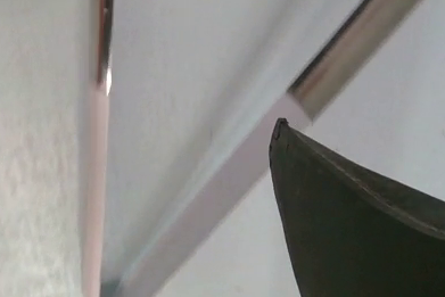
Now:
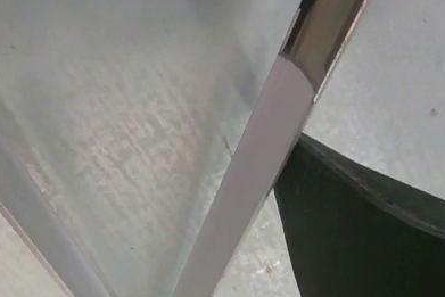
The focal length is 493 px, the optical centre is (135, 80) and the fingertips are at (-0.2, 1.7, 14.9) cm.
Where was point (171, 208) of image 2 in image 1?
[157, 192]
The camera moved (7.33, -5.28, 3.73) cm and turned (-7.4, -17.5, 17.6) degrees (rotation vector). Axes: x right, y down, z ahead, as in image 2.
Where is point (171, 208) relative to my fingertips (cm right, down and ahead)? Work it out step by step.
In image 1: (157, 192)
Lens distortion: small
Corrected for the turn = (157, 192) rotated by (7.4, 17.5, -17.6) degrees = (336, 96)
Parallax in x = 336 − 171 = 165 px
Pixels from centre = 336 − 135 = 201 px
Depth = (focal length × move right − pixels from centre × move ahead) ÷ parallax = (493 × 7.33 − 201 × 3.73) ÷ 165 = (3613.69 − 749.73) ÷ 165 = 2863.96 ÷ 165 = 17.4 cm
Right of the camera = (x − centre x) × depth ÷ focal length = (171 − 135) × 17.4 ÷ 493 = 1.3 cm
Down from the camera = (y − centre y) × depth ÷ focal length = (208 − 80) × 17.4 ÷ 493 = 4.5 cm
Offset = (right, down, depth) − fingertips = (1.3, 4.5, 17.4) − (-0.2, 1.7, 14.9) = (1.5, 2.8, 2.5) cm
Between the fingers? no
